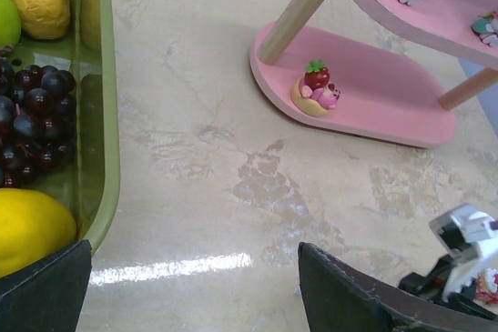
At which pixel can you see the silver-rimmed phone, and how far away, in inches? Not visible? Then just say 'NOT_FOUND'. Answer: NOT_FOUND
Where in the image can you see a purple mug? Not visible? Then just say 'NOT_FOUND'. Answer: NOT_FOUND
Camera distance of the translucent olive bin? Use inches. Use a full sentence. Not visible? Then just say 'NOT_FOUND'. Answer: The distance from the camera to the translucent olive bin is 8.9 inches.
